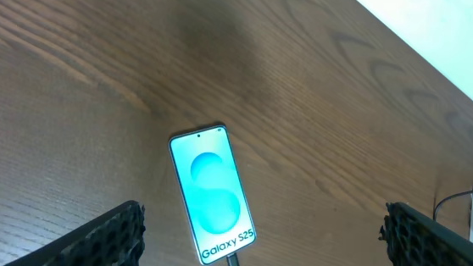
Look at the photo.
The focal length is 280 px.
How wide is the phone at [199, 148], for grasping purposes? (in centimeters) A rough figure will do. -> around 7 centimeters
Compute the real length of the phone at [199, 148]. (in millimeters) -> around 145 millimeters
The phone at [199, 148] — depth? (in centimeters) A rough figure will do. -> around 31 centimeters
